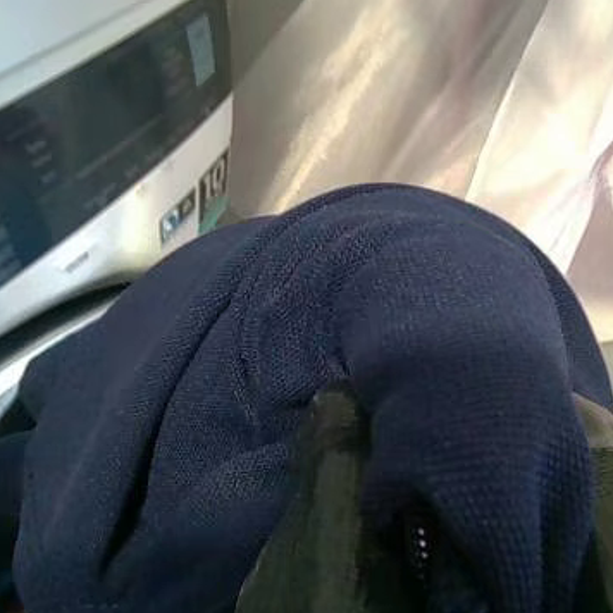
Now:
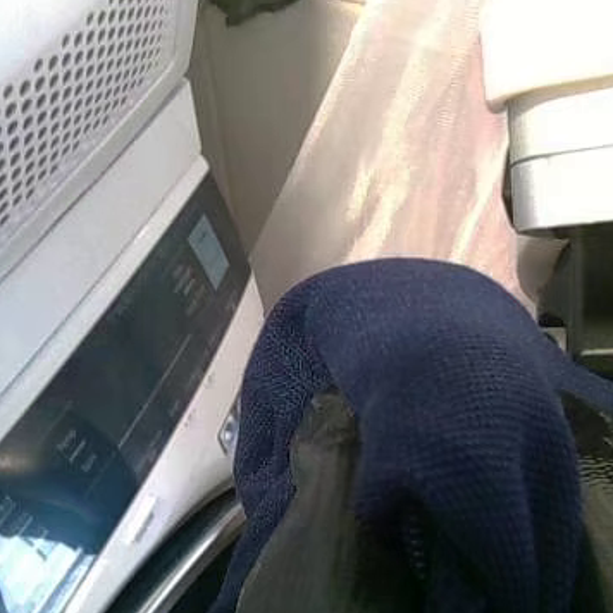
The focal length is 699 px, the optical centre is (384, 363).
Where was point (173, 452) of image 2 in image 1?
[118, 210]
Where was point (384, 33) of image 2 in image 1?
out of view
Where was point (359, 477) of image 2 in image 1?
on the gripper
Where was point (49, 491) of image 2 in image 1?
[9, 183]
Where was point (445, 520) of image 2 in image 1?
on the gripper
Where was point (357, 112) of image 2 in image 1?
out of view
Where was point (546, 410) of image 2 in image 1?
on the gripper
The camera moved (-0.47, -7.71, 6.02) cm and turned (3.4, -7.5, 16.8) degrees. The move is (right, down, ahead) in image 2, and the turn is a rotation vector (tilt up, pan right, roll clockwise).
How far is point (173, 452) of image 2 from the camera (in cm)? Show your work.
Match in image 1: (118, 210)
Lens distortion: small
Corrected for the turn = (118, 210) rotated by (-3.4, 7.5, -16.8) degrees = (194, 324)
Shift in y = 324 - 452 = -128 px
Pixels from centre = 324 - 363 = -39 px
Depth = (focal length × move down - pixels from centre × move ahead) / shift = (699 × (-7.71) - (-39) × 6.02) / (-128) = (-5389.29 - (-234.78)) / (-128) = -5154.51 / (-128) = 40.3 cm
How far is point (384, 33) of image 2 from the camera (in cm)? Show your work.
Match in image 1: out of view, so can't triangulate
Depth by eye ≈ 37.7 cm
